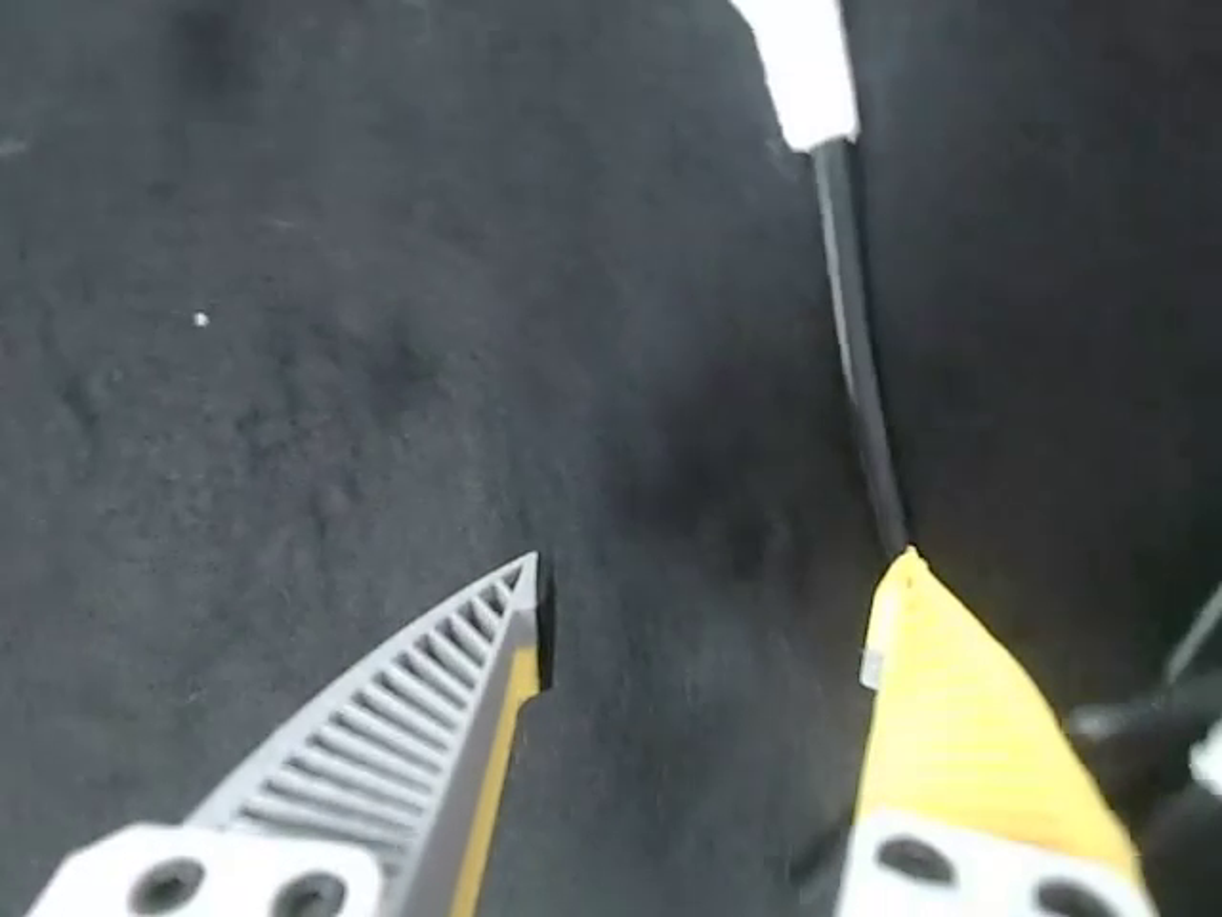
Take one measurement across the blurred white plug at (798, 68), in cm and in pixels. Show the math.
Actual size: about 1.1 cm
Edge pixels: (765, 77), (848, 55)
Size in the image = sqrt((848 - 765)^2 + (77 - 55)^2) = 86 px
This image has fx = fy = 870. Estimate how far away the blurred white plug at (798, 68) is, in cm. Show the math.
Depth = focal length * actual size / size in the image = 870 * 1.1 / 86 = 11.1 cm
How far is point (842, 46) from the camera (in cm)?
12.0
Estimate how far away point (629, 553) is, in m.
0.14
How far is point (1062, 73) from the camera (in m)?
0.12
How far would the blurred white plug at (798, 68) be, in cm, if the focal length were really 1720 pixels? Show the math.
Depth = focal length * actual size / size in the image = 1720 * 1.1 / 86 = 22.0 cm
